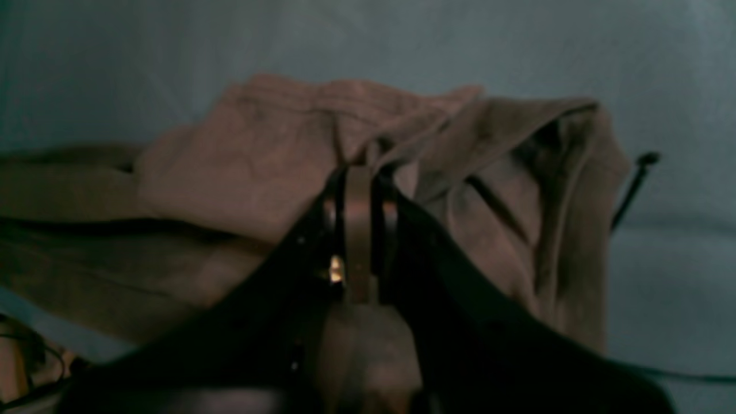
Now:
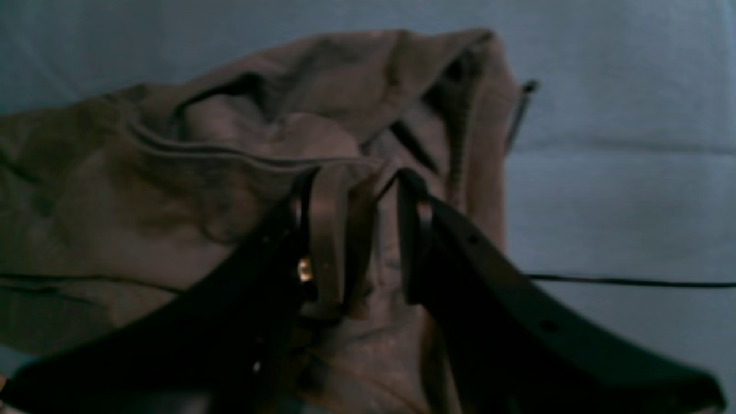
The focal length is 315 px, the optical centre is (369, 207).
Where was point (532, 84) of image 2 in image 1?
[652, 155]
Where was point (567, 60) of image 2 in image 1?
[693, 130]
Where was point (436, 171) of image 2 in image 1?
[524, 238]
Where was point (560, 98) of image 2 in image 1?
[681, 171]
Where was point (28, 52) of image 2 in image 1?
[172, 95]
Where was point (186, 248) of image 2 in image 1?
hidden
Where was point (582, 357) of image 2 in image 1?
on the gripper
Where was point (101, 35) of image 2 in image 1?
[228, 84]
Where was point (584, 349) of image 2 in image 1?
on the gripper
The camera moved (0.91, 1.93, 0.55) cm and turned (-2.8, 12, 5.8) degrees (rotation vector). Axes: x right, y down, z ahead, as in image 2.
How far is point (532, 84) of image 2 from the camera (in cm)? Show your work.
Same point in image 1: (652, 155)
Lens distortion: small
With the camera's turn undone = (652, 155) rotated by (2.8, -12, -5.8) degrees = (546, 126)
Parallax in y = 126 - 84 = 42 px
Pixels from centre = 126 - 207 = -81 px
Depth = (focal length · move down - pixels from centre · move ahead) / parallax = (315 · 1.93 - (-81) · 0.55) / 42 = (607.95 - (-44.55)) / 42 = 652.5 / 42 = 15.5 cm
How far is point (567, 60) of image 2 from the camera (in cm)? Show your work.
Same point in image 1: (693, 130)
Lens distortion: small
With the camera's turn undone = (693, 130) rotated by (2.8, -12, -5.8) degrees = (575, 103)
Parallax in y = 103 - 60 = 43 px
Pixels from centre = 103 - 207 = -104 px
Depth = (focal length · move down - pixels from centre · move ahead) / parallax = (315 · 1.93 - (-104) · 0.55) / 43 = (607.95 - (-57.2)) / 43 = 665.15 / 43 = 15.5 cm
